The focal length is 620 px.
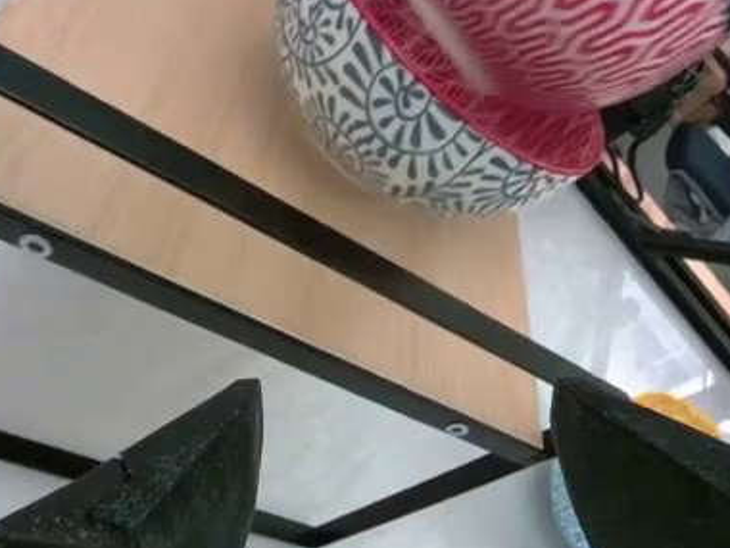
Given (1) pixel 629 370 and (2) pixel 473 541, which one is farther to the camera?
(1) pixel 629 370

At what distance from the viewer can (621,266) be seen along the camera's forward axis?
71.3 centimetres

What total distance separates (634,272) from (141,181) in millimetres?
686

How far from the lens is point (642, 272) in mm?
744

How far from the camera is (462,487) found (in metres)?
0.238

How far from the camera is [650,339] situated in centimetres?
67.5

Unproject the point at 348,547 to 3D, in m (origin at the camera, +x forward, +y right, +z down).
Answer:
(0.319, -0.009, 0.143)

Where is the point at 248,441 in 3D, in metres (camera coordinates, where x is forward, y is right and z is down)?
(0.090, -0.017, 0.025)

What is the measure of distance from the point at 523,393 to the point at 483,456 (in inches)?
1.12

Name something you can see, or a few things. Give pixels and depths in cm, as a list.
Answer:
- shelf (212, 235): 16.2 cm

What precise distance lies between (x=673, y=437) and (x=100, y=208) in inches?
4.98

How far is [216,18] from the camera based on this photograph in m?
0.205

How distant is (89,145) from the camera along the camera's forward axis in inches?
5.96

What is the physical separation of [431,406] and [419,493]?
8.0 centimetres

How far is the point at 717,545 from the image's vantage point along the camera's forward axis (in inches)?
2.55

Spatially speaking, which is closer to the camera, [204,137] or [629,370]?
[204,137]

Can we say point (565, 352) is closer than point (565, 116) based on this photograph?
No

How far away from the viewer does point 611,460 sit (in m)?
0.085
